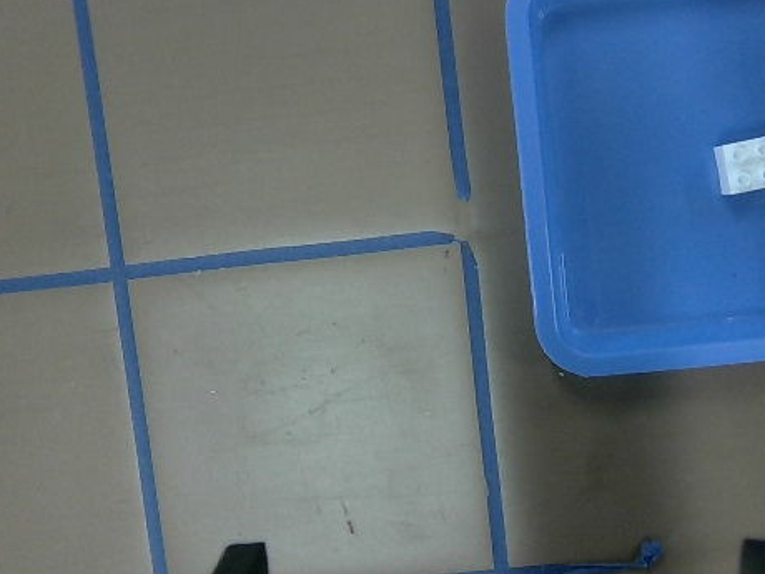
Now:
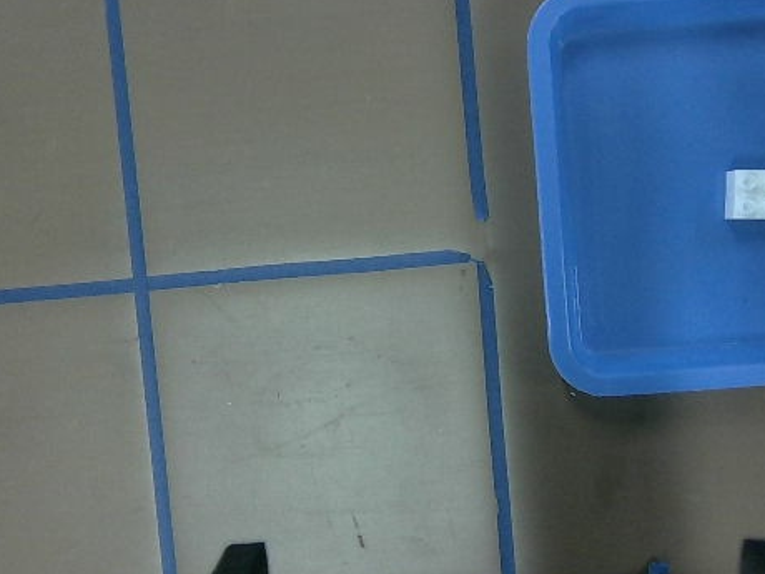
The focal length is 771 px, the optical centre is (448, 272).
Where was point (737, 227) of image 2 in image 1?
[733, 201]
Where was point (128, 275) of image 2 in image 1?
[106, 264]
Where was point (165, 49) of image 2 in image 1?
[134, 30]
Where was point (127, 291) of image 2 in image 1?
[104, 281]
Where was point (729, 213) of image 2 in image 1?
[725, 189]
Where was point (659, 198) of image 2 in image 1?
[646, 172]
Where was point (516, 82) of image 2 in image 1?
[496, 56]
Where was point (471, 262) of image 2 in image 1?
[455, 242]
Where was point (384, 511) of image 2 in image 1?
[373, 497]
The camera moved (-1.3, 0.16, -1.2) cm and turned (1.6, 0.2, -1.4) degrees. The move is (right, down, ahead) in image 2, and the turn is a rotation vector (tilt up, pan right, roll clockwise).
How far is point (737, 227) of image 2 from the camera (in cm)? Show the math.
Same point in image 1: (733, 201)
Lens distortion: small
Without the rotation = (733, 201) rotated by (-1.6, -0.2, 1.4) degrees = (731, 230)
Disparity in x = 731 - 737 = -6 px, too small to triangulate
Depth by eye ≈ 52.7 cm
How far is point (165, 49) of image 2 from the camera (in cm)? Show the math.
Same point in image 1: (134, 30)
Lens distortion: small
Without the rotation = (134, 30) rotated by (-1.6, -0.2, 1.4) degrees = (139, 46)
Disparity in x = 139 - 165 = -26 px
Pixels from centre = 139 - 448 = -309 px
Depth = (focal length · move right - pixels from centre · move ahead) / disparity = (771 · (-1.3) - (-309) · (-1.2)) / (-26) = (-1002.3 - 370.8) / (-26) = -1373.1 / (-26) = 52.8 cm
